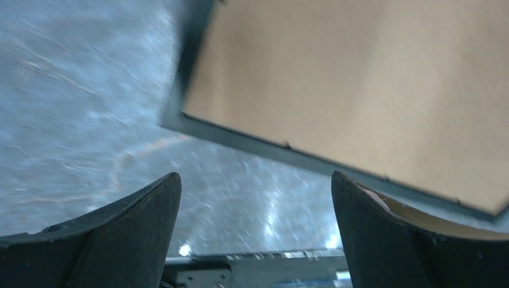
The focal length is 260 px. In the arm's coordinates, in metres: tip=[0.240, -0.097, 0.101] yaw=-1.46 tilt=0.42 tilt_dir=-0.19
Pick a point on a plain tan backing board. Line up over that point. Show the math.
Plain tan backing board: at (363, 80)
Going straight down, the gripper lands at: (242, 116)
Offset right in the image ≈ 0.109 m
Offset up in the image ≈ 0.029 m
Image right, in the arm's axes = (cos(yaw), sin(yaw)) = (cos(-1.46), sin(-1.46)) = (0.111, -0.994)
Image up, in the arm's axes = (-sin(yaw), cos(yaw)) = (0.994, 0.111)
Move = offset right * image right + offset up * image up = 0.109 * (0.111, -0.994) + 0.029 * (0.994, 0.111) = (0.041, -0.105) m
Target = tip + move = (0.240, -0.097) + (0.041, -0.105) = (0.281, -0.202) m
Length of the move = sqrt(0.041^2 + (-0.105)^2) = 0.113 m
Lined up already (within 0.02 m)? 0.113 >= 0.02, so no
